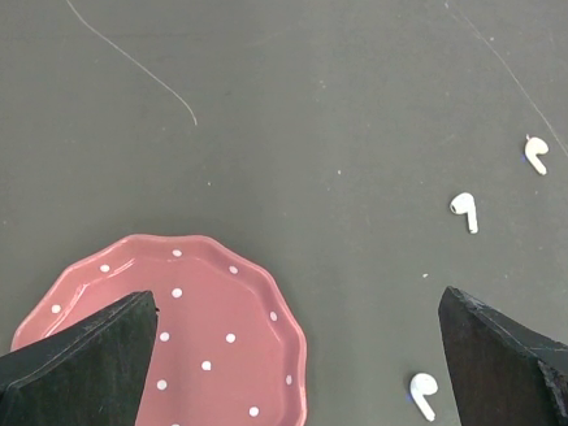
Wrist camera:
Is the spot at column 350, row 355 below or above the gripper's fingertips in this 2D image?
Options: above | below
below
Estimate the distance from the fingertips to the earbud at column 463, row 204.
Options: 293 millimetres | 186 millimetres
293 millimetres
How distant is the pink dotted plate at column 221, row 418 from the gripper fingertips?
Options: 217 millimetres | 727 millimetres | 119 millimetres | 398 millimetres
217 millimetres
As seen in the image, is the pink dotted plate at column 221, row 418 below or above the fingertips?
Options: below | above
below
